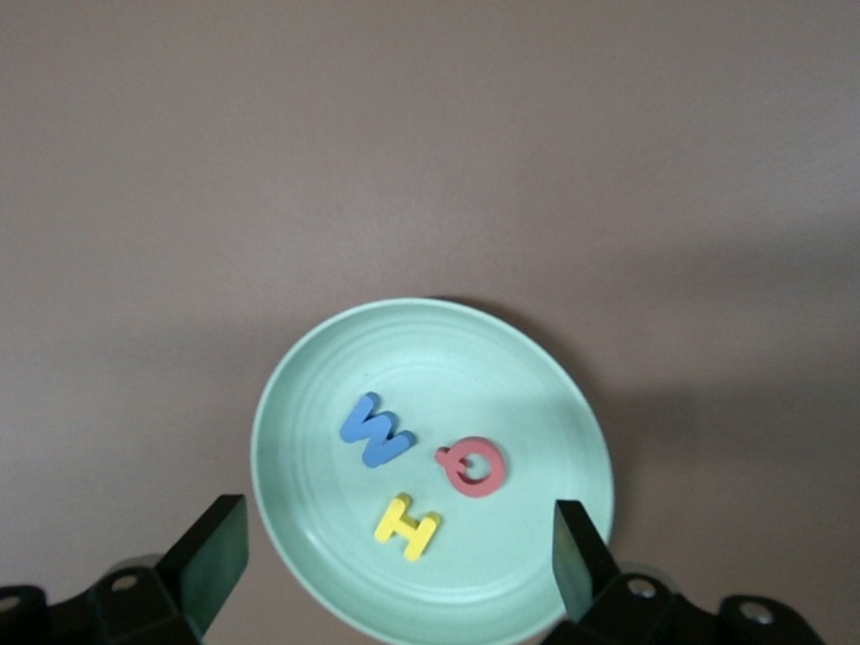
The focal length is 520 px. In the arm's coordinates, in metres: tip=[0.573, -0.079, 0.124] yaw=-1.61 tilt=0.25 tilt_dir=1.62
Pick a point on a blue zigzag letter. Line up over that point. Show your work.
Blue zigzag letter: pixel (359, 426)
Where the gripper would land: (471, 416)
Error right in the picture ≈ -0.066 m
Error up in the picture ≈ -0.010 m
Picture right, in the arm's axes = (cos(yaw), sin(yaw)) = (cos(-1.61), sin(-1.61)) = (-0.039, -0.999)
Picture up, in the arm's axes = (-sin(yaw), cos(yaw)) = (0.999, -0.039)
Move = error right × picture right + error up × picture up = -0.066 × (-0.039, -0.999) + (-0.010) × (0.999, -0.039) = (-0.007, 0.066) m
Target = tip + move = (0.573, -0.079) + (-0.007, 0.066) = (0.566, -0.013) m
Distance to move = √((-0.007)² + 0.066²) = 0.066 m
Already lined up (within 0.02 m)? 0.066 ≥ 0.02, so no
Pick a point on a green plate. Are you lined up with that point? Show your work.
Green plate: pixel (458, 375)
Where the gripper would land: (471, 416)
Error right in the picture ≈ -0.007 m
Error up in the picture ≈ 0.023 m
Picture right, in the arm's axes = (cos(yaw), sin(yaw)) = (cos(-1.61), sin(-1.61)) = (-0.039, -0.999)
Picture up, in the arm's axes = (-sin(yaw), cos(yaw)) = (0.999, -0.039)
Move = error right × picture right + error up × picture up = -0.007 × (-0.039, -0.999) + 0.023 × (0.999, -0.039) = (0.023, 0.006) m
Target = tip + move = (0.573, -0.079) + (0.023, 0.006) = (0.596, -0.073) m
Distance to move = √(0.023² + 0.006²) = 0.024 m
Lined up (within 0.02 m)? 0.024 ≥ 0.02, so no
